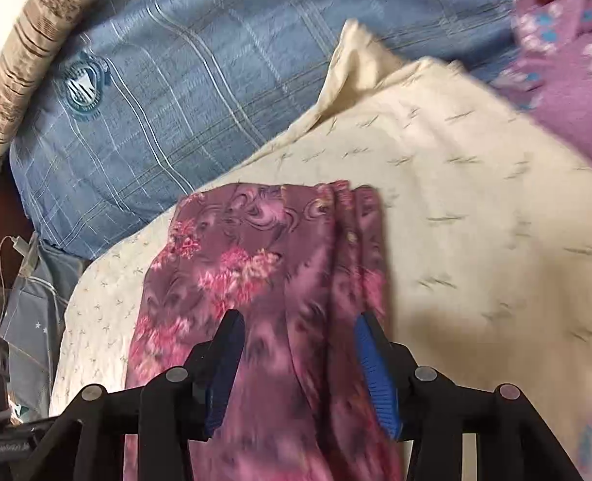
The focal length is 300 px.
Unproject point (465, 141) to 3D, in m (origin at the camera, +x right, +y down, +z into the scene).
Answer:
(0.137, -0.079, 0.207)

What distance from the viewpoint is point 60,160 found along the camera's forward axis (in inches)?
19.45

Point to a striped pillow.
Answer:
(47,4)

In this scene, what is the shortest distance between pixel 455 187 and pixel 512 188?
4.4 cm

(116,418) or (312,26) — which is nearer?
(116,418)

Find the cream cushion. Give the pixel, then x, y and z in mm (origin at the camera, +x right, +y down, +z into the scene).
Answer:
[485, 237], at (119, -2, 163)

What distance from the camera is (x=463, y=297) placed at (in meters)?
0.15

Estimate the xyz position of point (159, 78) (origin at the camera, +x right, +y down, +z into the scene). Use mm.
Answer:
(-211, -250, 383)

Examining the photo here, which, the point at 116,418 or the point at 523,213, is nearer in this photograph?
the point at 116,418

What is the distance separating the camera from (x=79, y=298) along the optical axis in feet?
1.68

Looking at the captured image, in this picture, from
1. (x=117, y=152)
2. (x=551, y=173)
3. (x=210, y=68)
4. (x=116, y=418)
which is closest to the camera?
(x=116, y=418)

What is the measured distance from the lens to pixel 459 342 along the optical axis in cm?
14.0

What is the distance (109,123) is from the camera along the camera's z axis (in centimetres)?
43.6

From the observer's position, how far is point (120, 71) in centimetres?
37.8

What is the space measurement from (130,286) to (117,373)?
0.14 m

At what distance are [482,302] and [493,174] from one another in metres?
0.10

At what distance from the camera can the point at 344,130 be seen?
310 millimetres

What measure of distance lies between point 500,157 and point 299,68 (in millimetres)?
267

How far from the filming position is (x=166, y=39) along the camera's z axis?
1.117ft
